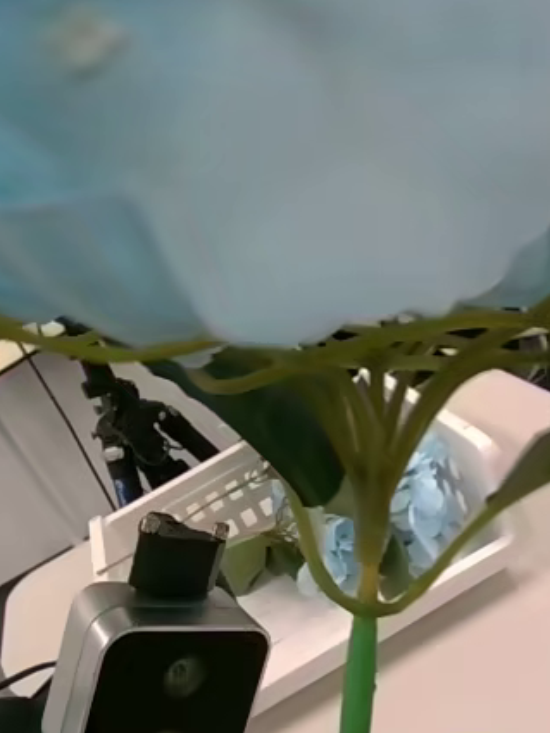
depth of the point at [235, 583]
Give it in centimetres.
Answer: 69.3 cm.
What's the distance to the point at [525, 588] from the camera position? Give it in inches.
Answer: 22.4 in.
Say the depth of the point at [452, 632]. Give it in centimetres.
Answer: 55.8 cm.
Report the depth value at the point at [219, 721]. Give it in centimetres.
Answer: 14.6 cm.
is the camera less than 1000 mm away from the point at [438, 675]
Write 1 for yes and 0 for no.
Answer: 1
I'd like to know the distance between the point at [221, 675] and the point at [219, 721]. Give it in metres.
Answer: 0.012 m.
